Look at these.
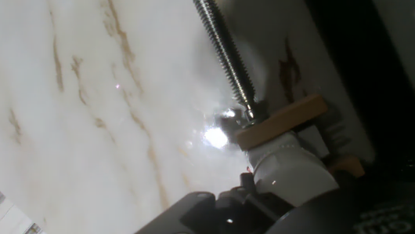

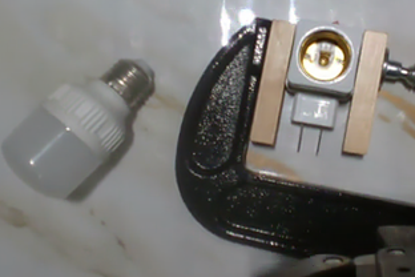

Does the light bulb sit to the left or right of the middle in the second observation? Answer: left
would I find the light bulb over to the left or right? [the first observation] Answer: right
